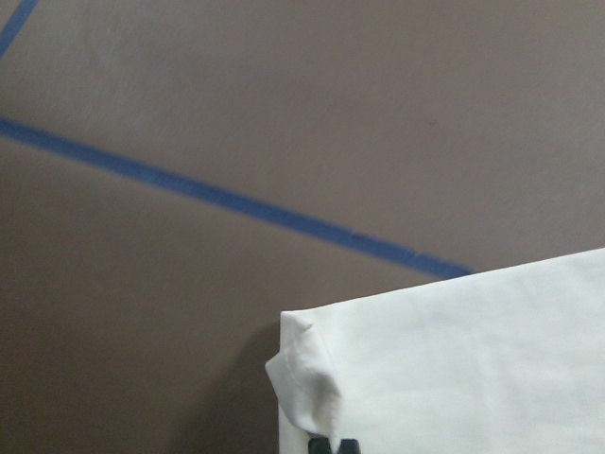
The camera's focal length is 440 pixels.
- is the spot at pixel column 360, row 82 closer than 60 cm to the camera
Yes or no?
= Yes.
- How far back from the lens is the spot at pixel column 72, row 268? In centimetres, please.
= 22.1
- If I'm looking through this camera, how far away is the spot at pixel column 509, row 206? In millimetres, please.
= 238
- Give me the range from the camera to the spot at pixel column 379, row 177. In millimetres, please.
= 241
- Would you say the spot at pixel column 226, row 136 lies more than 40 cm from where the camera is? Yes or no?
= No.
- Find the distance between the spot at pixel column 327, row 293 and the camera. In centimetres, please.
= 22.0
